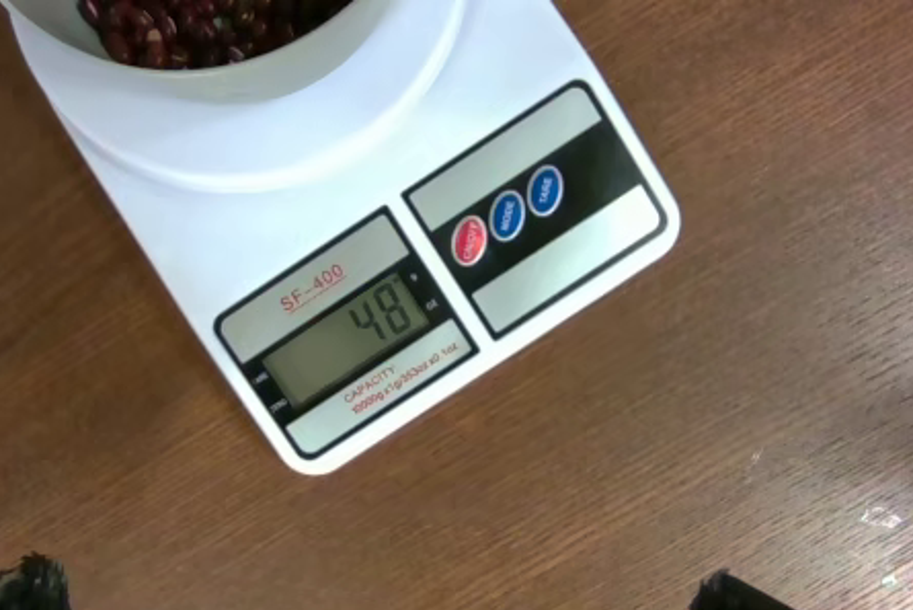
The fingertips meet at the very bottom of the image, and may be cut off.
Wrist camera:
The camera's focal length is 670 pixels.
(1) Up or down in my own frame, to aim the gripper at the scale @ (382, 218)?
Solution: Up
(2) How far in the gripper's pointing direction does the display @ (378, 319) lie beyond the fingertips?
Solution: 128 millimeters
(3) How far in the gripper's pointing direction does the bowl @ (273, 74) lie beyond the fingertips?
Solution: 116 millimeters
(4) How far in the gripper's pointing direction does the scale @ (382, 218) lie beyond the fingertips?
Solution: 140 millimeters
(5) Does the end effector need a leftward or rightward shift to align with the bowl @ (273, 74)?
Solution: Left
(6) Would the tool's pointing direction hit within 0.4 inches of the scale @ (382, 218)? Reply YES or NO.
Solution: NO
